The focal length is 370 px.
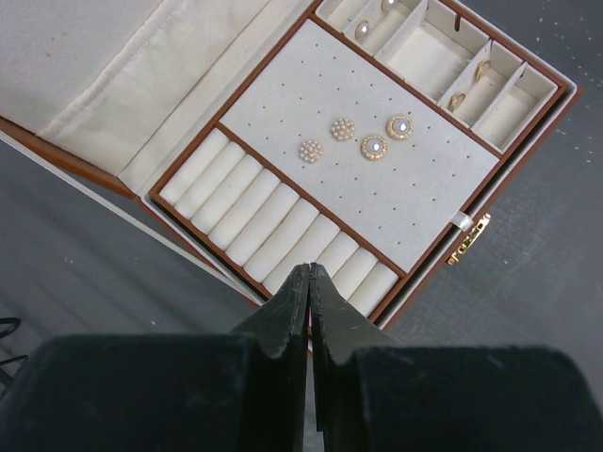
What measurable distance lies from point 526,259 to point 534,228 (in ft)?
0.079

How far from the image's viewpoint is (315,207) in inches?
8.72

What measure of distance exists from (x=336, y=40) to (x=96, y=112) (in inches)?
5.80

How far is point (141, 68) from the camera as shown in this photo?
0.655 feet

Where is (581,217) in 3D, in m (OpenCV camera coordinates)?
(0.204, -0.006, 0.270)

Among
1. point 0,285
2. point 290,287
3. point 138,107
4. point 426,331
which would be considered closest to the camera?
point 290,287

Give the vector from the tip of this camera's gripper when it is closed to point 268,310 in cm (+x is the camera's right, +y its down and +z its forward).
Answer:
(-1.1, 0.3, -5.2)

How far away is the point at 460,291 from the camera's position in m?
0.271

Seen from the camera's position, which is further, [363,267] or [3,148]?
[3,148]

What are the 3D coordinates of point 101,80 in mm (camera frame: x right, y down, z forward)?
(-106, -76, 189)

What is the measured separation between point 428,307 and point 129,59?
0.249 m

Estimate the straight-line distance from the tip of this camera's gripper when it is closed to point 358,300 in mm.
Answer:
77

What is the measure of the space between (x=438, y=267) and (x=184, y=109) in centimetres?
18.4

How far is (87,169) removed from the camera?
20.1cm

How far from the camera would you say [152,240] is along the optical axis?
28.9 centimetres

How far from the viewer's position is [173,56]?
0.209 m

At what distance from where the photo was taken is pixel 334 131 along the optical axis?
0.730ft

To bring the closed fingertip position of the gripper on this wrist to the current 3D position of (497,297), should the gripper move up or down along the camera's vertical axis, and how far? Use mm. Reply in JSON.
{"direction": "down", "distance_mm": 33}

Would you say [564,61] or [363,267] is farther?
[564,61]

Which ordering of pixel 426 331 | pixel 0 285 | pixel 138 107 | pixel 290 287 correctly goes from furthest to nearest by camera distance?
pixel 0 285, pixel 426 331, pixel 138 107, pixel 290 287

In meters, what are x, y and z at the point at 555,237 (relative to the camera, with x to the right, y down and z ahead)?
(0.184, 0.008, 0.270)

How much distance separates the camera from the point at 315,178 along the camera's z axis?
8.76 inches

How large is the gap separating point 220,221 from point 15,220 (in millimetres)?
200

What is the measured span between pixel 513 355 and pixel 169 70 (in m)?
0.229

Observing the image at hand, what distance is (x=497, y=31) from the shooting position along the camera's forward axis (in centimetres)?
22.2

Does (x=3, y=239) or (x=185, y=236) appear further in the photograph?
(x=3, y=239)

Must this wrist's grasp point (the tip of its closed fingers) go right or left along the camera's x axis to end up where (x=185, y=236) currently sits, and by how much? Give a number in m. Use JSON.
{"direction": "left", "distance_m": 0.075}
